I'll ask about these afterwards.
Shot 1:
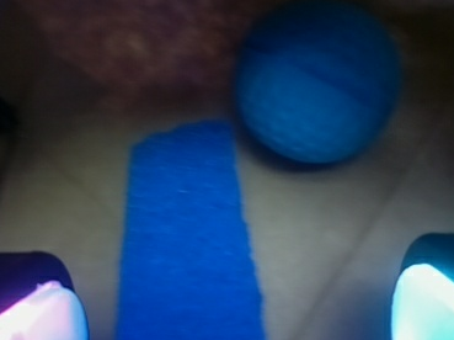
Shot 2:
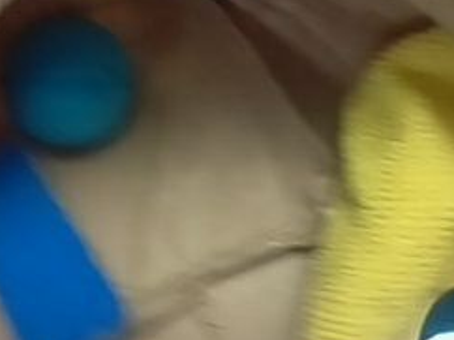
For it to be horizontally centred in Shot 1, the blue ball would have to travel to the left.
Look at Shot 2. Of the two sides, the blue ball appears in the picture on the left.
